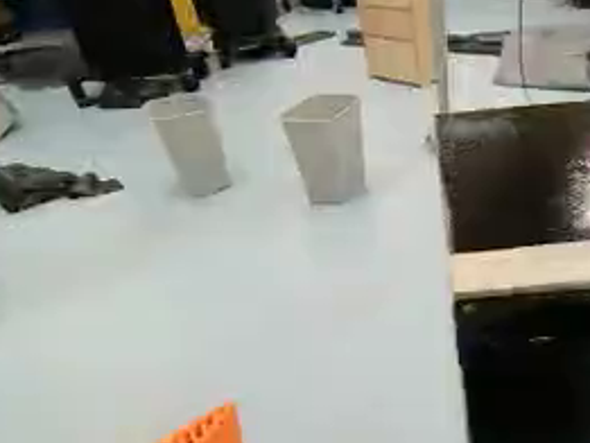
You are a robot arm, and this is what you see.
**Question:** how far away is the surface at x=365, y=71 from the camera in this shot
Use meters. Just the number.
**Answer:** 4.556

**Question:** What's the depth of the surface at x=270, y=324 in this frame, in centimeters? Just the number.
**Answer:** 175.8

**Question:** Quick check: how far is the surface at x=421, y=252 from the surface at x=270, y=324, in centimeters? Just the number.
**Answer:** 59.6

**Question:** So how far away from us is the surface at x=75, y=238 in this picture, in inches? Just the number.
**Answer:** 104.9

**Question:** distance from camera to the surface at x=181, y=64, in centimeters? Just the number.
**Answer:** 473.0

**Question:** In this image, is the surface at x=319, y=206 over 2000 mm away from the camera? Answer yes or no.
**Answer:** Yes.

